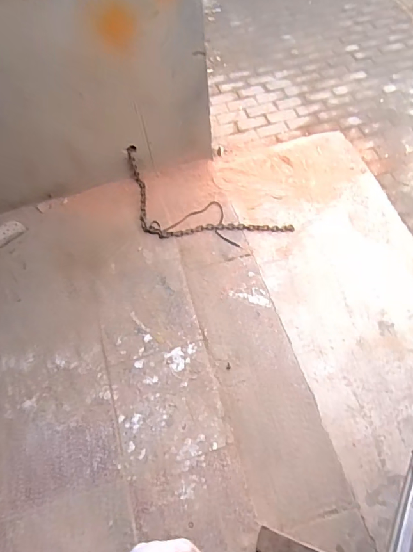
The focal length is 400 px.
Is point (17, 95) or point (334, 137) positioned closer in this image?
point (17, 95)

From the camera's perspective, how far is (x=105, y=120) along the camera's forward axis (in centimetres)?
170.8

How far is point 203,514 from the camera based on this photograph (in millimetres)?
1285

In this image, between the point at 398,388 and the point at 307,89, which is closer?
the point at 398,388

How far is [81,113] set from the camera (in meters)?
1.656

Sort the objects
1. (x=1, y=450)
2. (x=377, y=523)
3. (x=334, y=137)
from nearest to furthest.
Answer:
(x=377, y=523), (x=1, y=450), (x=334, y=137)

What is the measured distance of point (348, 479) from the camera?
1.302 m

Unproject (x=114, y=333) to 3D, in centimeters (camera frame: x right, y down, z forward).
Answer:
(-37.2, 23.0, 159.6)

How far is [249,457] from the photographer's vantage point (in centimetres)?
135.1

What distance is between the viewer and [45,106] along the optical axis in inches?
62.94

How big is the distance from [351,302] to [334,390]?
0.417m

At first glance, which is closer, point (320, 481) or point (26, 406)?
point (320, 481)

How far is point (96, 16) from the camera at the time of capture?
4.449 feet

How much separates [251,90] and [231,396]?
2015mm

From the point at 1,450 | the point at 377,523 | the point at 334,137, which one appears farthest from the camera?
the point at 334,137

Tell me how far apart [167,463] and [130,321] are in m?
0.550

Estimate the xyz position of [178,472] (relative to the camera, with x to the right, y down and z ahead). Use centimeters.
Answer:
(-9.4, 66.6, 134.3)

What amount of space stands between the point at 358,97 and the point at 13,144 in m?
2.042

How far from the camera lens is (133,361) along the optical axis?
154.2cm

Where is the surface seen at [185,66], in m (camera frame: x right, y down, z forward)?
(-0.082, -0.828, 1.568)

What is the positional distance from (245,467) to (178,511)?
0.850ft

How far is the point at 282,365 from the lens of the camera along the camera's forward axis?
1492 mm

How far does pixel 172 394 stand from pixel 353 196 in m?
1.348
